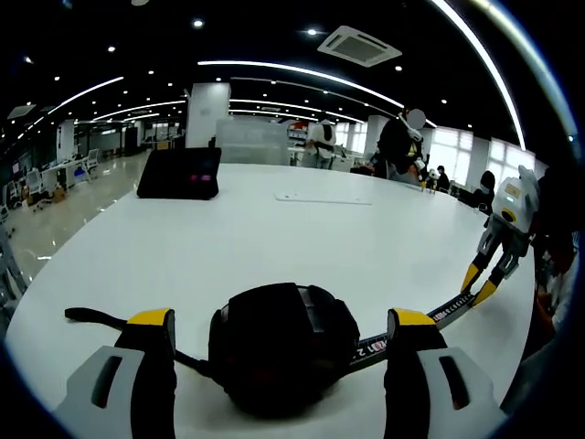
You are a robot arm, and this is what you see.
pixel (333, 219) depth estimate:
416 mm.
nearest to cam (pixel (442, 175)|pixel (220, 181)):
Pixel (220, 181).
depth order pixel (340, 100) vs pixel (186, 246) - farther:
Pixel (340, 100).
